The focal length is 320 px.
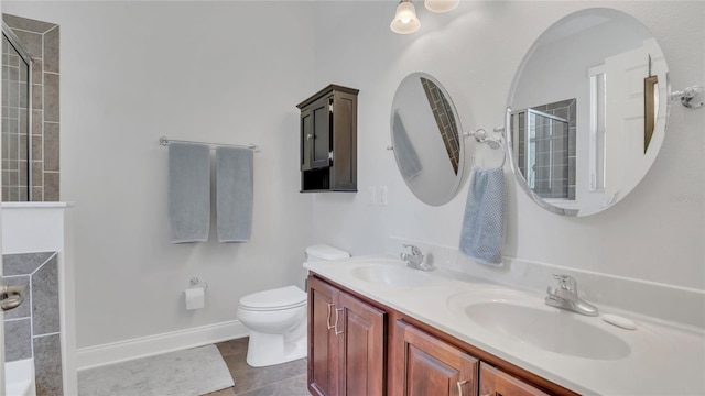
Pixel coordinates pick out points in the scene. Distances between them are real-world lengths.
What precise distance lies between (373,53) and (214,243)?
1.91 metres

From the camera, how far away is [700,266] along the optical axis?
0.92m

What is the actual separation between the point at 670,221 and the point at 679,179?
0.41 feet

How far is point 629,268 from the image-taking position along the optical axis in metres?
1.04

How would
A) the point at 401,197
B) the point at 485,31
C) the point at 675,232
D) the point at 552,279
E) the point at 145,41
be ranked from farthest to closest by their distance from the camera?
the point at 145,41 → the point at 401,197 → the point at 485,31 → the point at 552,279 → the point at 675,232

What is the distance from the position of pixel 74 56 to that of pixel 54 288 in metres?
1.65

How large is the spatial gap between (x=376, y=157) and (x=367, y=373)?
4.30 ft

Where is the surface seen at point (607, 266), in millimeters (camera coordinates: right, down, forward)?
(863, 233, 1093)

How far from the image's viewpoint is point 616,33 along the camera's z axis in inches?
42.4

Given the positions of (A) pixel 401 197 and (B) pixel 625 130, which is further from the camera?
(A) pixel 401 197

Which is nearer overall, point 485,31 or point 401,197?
point 485,31

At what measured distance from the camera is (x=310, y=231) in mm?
3033

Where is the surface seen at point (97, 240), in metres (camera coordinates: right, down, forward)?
(-1.76, 0.29, 2.23)

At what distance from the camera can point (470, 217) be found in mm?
1466

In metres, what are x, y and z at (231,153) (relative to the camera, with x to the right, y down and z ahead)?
(-0.97, -0.36, 2.59)

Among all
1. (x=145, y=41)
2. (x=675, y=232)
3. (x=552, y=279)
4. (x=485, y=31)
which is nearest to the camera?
(x=675, y=232)

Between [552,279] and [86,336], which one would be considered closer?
[552,279]

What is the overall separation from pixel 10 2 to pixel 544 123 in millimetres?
3099

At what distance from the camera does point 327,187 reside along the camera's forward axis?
101 inches

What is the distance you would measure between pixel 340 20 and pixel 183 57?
1.27 metres

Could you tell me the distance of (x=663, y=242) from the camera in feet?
3.22

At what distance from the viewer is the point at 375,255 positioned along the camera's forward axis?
6.58 ft

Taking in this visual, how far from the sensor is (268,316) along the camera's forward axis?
212 cm
